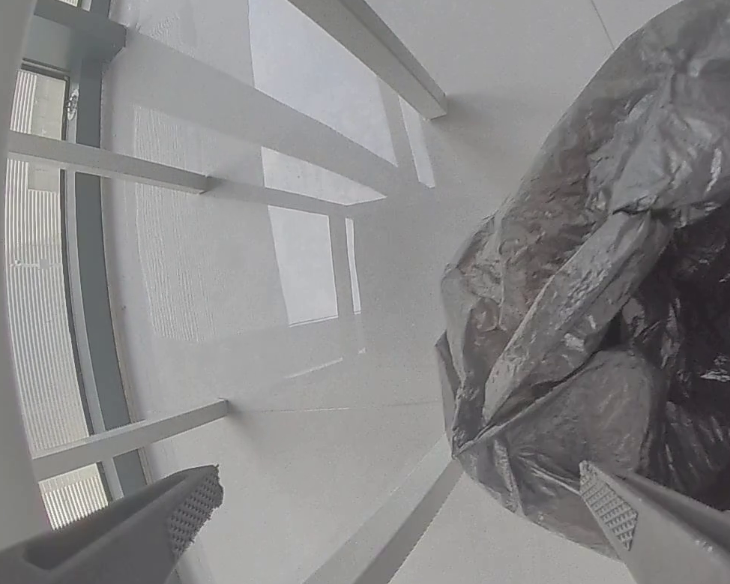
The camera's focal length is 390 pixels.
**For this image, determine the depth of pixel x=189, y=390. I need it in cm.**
58.0 cm

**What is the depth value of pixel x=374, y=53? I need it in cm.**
25.4 cm

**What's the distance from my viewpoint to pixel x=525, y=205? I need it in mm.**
120 mm

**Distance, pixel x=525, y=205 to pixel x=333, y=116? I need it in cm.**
37.5 cm

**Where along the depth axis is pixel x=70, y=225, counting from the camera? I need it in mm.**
661 mm

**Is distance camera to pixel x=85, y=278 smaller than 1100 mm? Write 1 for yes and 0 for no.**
1

